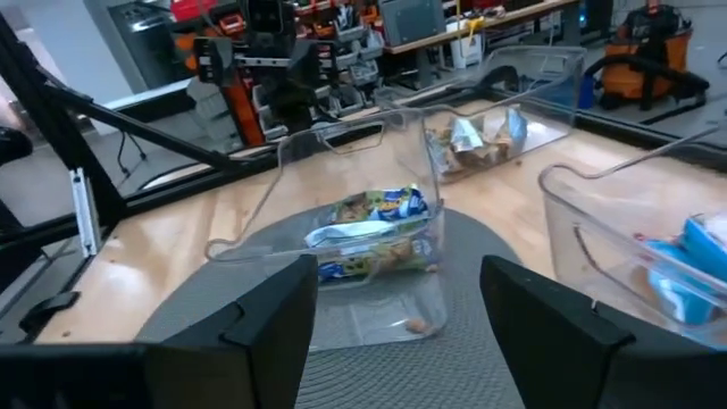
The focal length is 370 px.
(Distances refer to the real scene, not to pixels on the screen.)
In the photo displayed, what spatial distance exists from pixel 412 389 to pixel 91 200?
2.004 ft

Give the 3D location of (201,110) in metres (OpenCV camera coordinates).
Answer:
(-1.147, -0.676, 2.556)

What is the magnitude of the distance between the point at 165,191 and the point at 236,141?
2.08m

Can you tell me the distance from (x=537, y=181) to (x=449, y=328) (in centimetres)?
23.1

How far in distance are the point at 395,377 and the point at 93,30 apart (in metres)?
5.59

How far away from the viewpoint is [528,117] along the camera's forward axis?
1.893 feet

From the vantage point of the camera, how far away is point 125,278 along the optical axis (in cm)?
47.1

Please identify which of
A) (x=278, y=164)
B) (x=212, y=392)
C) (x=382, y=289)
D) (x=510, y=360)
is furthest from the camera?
(x=278, y=164)

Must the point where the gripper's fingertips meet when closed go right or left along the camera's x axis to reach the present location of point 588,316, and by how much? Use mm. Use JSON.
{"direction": "right", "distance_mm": 31}

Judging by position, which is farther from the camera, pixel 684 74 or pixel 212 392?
pixel 684 74

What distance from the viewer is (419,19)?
211.6 cm

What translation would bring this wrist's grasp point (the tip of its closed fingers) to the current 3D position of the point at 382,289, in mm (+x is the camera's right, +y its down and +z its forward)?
(5, 55, 221)

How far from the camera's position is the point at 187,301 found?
1.282 feet

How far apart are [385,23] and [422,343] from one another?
84.64 inches

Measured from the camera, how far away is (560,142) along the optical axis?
495 millimetres

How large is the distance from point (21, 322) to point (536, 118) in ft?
2.45

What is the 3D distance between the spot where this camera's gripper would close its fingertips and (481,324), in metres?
0.19

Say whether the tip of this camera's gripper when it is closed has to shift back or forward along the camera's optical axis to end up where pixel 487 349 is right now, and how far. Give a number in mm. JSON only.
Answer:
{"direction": "forward", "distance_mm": 143}

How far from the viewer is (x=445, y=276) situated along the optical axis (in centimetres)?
32.4

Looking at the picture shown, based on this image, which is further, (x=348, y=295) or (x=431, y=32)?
(x=431, y=32)

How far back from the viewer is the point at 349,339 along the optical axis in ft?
0.95

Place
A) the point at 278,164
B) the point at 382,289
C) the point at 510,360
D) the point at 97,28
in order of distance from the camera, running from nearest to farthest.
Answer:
the point at 510,360 → the point at 382,289 → the point at 278,164 → the point at 97,28

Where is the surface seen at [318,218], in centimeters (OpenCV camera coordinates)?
(-6.0, 1.5, 47.8)

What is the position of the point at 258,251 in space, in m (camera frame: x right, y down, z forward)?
(-0.128, 0.053, 0.439)

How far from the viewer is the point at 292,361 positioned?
0.08m

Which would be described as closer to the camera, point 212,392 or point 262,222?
point 212,392

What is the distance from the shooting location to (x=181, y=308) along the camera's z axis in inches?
15.05
